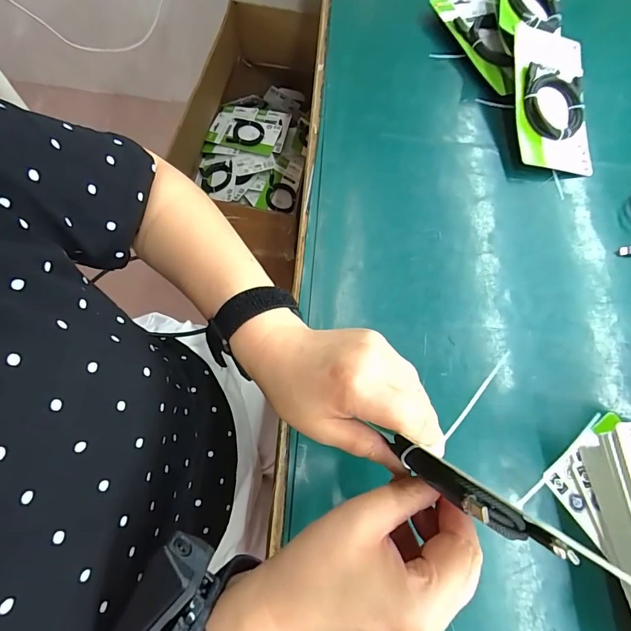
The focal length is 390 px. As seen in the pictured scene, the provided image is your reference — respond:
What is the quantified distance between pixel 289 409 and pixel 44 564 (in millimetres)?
142

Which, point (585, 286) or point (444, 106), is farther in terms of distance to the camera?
point (444, 106)

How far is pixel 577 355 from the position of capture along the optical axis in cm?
38.2

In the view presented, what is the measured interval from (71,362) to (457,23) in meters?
0.622

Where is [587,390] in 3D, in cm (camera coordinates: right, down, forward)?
(26.1, 7.2, 37.2)

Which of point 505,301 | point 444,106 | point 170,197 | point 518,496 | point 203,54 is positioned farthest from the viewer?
point 203,54

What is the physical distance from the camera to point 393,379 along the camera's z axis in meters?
0.222

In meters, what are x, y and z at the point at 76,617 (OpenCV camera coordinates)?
(-0.126, 0.159, 0.205)

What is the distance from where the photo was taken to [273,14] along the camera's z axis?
38.37 inches

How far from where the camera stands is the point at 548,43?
18.77 inches

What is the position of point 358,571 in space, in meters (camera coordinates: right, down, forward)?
(0.021, 0.123, 0.186)

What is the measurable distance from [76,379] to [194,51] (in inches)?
52.70

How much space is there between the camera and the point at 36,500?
0.190 meters

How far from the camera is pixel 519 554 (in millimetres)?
316

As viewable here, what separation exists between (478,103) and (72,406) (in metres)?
0.536

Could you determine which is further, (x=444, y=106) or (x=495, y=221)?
(x=444, y=106)

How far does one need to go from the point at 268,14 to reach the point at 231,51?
6.50 inches

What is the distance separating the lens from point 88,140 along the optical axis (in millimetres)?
262

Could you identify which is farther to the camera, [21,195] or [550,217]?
[550,217]

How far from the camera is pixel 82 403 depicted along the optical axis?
212 mm

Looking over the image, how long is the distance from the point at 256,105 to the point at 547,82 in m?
0.815

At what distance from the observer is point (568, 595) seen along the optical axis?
12.32 inches

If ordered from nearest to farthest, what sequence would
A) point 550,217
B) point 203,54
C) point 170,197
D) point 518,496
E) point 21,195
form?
point 21,195 < point 170,197 < point 518,496 < point 550,217 < point 203,54
